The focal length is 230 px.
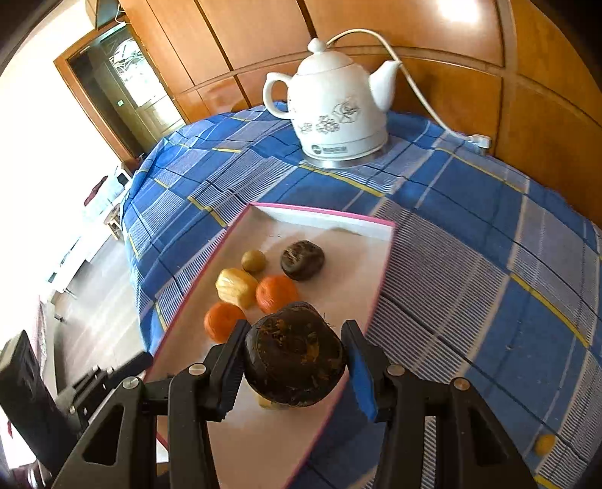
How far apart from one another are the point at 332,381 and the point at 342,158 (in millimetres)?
308

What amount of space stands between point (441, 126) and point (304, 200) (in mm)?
311

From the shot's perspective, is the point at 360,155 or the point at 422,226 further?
the point at 360,155

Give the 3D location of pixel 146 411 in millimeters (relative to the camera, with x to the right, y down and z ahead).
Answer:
(-54, 57, 52)

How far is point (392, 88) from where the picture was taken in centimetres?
24.9

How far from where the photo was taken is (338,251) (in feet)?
0.800

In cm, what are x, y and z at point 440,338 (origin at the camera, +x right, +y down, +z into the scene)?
(12.3, 7.9, 16.5)

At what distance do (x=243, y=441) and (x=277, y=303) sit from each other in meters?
0.136

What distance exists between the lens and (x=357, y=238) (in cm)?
24.5

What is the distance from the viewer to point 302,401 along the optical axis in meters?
0.084

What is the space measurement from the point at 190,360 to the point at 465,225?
34.5cm

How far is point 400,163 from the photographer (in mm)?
309

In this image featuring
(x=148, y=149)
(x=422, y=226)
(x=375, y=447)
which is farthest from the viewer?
(x=148, y=149)

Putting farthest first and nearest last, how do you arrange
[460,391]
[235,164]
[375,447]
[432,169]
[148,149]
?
1. [148,149]
2. [235,164]
3. [432,169]
4. [375,447]
5. [460,391]

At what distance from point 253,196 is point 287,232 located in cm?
11.6

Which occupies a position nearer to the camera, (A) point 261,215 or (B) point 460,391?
(B) point 460,391

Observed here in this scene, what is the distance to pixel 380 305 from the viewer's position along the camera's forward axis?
19.8 centimetres

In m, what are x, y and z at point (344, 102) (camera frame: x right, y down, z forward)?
(0.057, -0.186, 0.258)

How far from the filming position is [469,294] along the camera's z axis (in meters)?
0.178

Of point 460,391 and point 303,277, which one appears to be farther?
point 303,277

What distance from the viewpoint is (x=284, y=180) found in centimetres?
35.9

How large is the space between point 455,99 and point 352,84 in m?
0.200

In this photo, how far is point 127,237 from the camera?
46.2 centimetres
